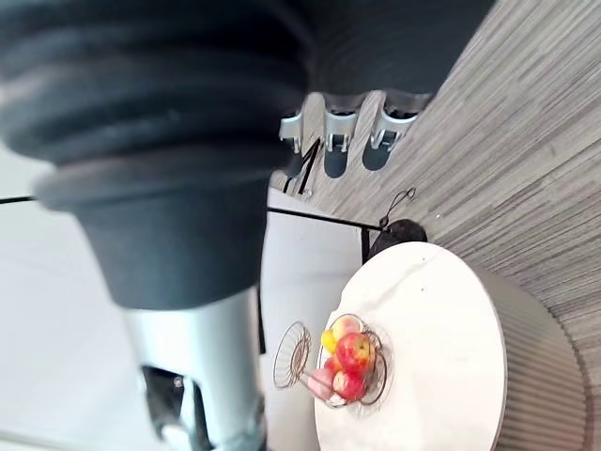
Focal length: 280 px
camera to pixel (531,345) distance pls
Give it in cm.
I'd say 48 centimeters.

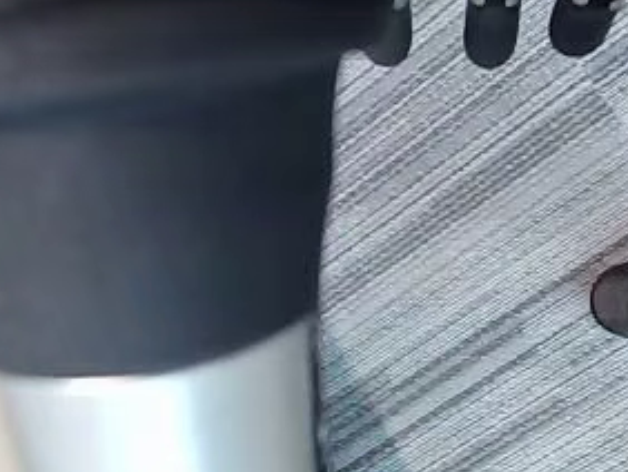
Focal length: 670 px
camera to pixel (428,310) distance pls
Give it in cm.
I'd say 61 centimeters.

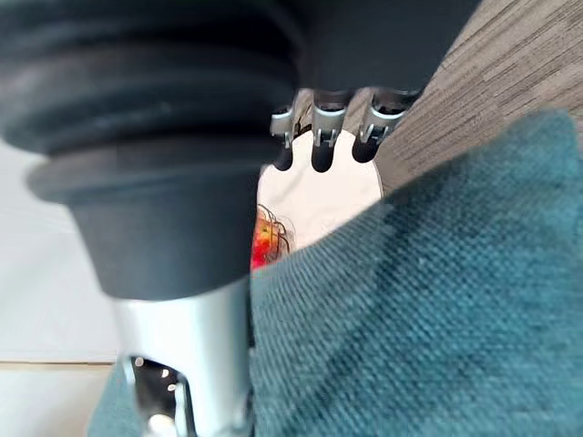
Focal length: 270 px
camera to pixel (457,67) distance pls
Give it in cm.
I'd say 74 centimeters.

